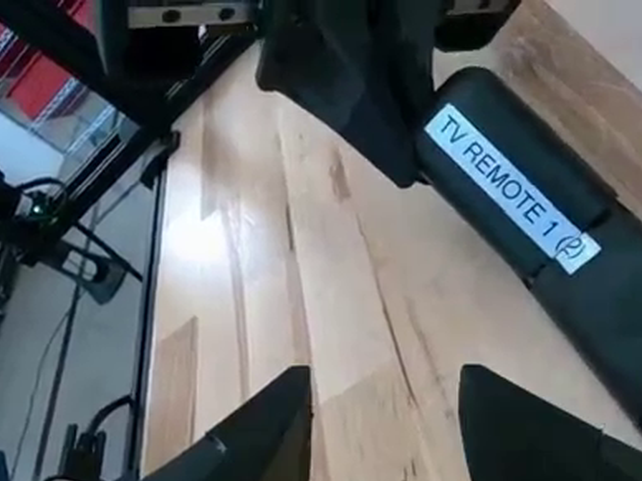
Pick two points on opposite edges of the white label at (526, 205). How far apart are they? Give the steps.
Actual span ≈ 6.5 cm
Edges: (434, 117), (584, 261)
Span in the image = √((584 − 434)² + (261 − 117)²) = 208 px
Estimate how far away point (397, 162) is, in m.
0.183
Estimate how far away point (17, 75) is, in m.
2.902
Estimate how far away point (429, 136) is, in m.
0.174
